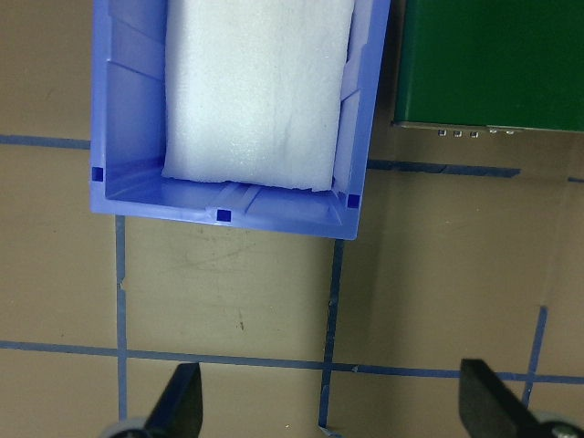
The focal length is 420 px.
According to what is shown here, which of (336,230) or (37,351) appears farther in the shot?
(37,351)

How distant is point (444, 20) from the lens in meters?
0.35

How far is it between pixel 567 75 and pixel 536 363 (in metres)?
0.33

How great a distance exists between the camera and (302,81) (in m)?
0.40

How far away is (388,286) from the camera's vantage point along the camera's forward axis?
47.4 centimetres

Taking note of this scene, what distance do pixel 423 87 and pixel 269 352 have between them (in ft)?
1.08

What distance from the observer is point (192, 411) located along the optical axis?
13.3cm

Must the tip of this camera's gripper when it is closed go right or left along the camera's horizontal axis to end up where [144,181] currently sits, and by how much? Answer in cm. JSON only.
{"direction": "left", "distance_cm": 14.7}

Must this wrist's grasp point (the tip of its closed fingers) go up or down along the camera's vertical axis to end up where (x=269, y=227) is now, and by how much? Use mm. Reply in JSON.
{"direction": "up", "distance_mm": 52}

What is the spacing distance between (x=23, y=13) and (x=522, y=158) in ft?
1.73

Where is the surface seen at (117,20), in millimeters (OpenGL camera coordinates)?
(-126, 142, -300)

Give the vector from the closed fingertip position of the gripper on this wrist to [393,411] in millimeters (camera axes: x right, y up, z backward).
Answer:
(107, -172, -347)

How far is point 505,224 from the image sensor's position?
45.9cm

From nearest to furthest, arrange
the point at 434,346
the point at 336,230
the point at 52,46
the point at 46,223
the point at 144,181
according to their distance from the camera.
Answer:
1. the point at 336,230
2. the point at 144,181
3. the point at 52,46
4. the point at 46,223
5. the point at 434,346

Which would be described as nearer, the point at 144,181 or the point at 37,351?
the point at 144,181

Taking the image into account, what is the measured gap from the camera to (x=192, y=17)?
0.39 metres

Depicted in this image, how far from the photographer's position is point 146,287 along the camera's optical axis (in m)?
0.47

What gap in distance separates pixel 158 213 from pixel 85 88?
204 millimetres

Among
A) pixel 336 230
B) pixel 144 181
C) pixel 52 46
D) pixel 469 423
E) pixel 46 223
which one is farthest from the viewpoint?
pixel 46 223

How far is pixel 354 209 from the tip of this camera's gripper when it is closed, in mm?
171

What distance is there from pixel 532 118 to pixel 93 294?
47.7cm

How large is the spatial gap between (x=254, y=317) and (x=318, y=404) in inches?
5.32

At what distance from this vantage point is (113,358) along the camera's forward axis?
0.49 metres

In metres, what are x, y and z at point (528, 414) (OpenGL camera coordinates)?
(0.062, -0.051, -0.111)

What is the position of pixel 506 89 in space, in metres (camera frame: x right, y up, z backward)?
(0.181, 0.112, -0.360)

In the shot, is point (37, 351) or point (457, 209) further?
point (37, 351)

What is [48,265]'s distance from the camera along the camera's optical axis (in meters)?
0.47
